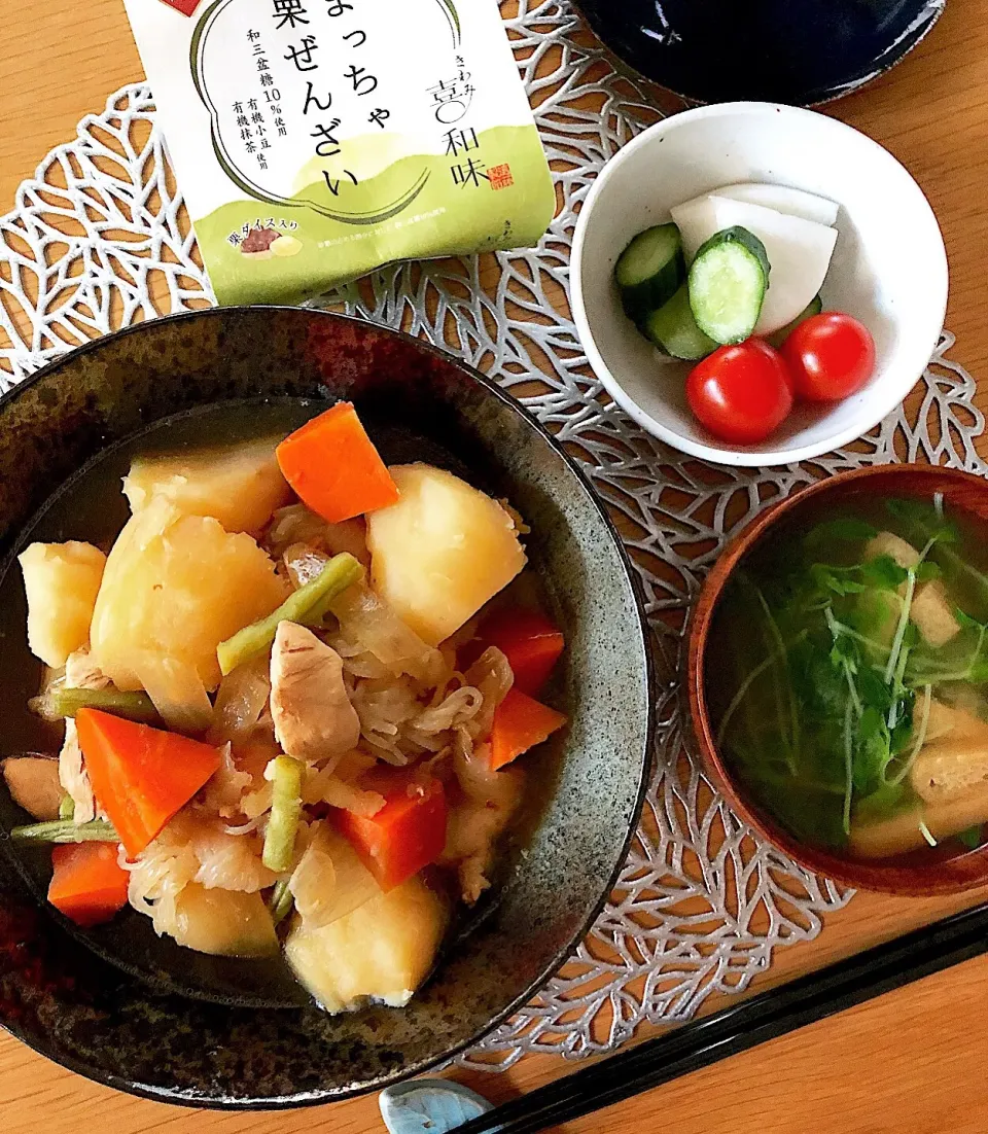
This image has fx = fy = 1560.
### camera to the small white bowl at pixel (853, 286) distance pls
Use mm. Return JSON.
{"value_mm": 548}

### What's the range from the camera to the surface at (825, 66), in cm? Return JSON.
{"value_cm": 54.4}

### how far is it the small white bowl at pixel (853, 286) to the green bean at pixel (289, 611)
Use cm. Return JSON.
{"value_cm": 23.0}

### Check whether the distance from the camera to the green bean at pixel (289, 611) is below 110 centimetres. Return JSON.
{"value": true}

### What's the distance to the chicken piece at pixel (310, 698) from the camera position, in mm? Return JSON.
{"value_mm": 471}

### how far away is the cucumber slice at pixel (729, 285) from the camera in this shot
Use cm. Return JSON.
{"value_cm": 51.1}

